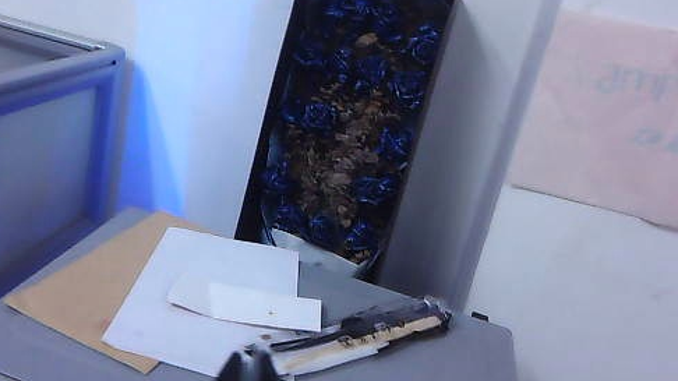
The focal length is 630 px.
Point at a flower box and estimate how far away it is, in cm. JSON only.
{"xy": [355, 109], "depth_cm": 86.8}
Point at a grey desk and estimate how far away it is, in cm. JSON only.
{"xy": [468, 380], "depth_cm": 56.6}
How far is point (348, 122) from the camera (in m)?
0.868
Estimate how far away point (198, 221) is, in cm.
107.3
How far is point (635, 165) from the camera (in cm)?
70.8
